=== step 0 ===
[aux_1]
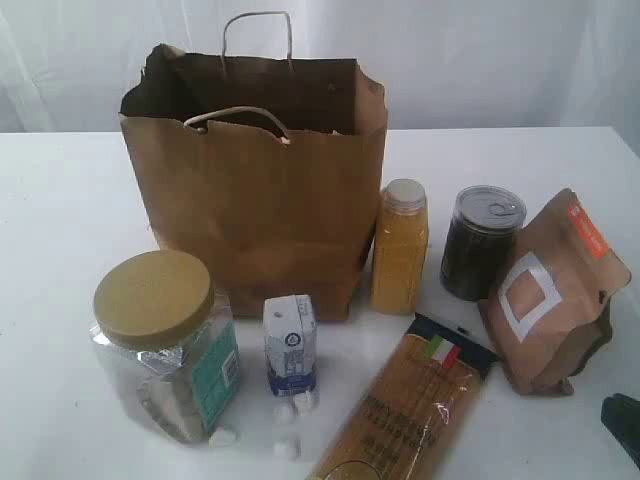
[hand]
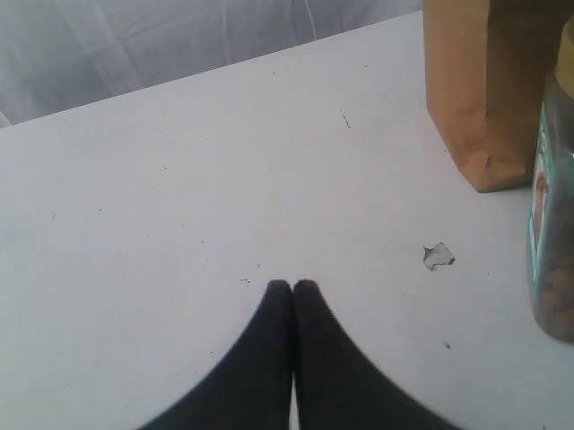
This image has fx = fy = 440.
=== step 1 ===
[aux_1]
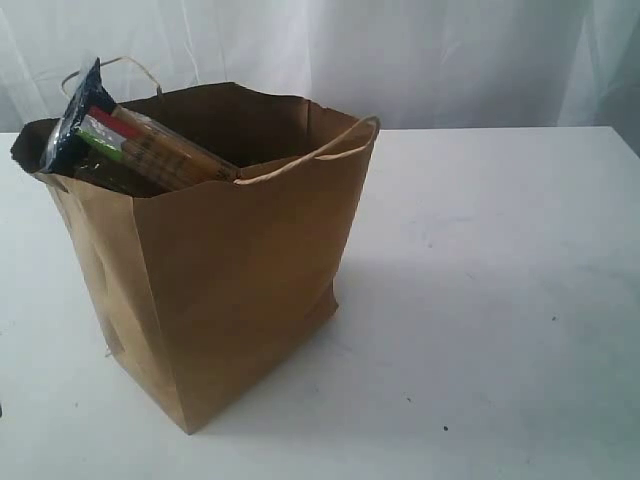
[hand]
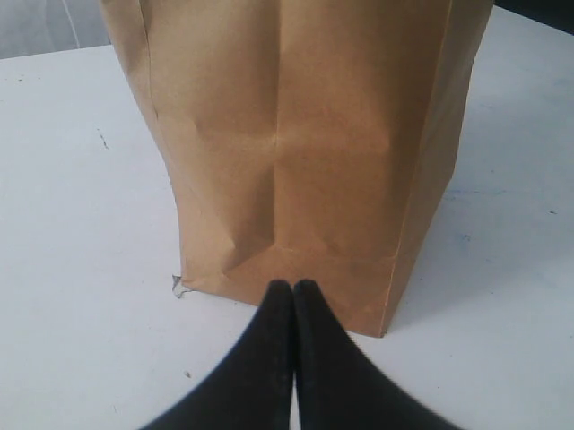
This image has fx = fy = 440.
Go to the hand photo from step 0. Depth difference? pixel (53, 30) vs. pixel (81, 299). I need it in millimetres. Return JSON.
{"result_mm": 338}

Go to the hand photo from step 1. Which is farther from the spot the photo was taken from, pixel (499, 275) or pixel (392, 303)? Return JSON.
{"result": "pixel (499, 275)"}

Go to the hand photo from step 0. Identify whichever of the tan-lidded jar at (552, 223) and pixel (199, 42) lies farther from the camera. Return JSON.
{"result": "pixel (199, 42)"}

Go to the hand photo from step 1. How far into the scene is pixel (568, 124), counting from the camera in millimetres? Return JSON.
{"result_mm": 526}

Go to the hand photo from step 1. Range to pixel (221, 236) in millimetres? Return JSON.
{"result_mm": 275}

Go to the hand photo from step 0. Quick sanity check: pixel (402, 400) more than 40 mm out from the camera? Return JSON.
{"result": true}

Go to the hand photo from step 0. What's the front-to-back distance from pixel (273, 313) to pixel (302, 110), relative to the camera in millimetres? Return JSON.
{"result_mm": 428}

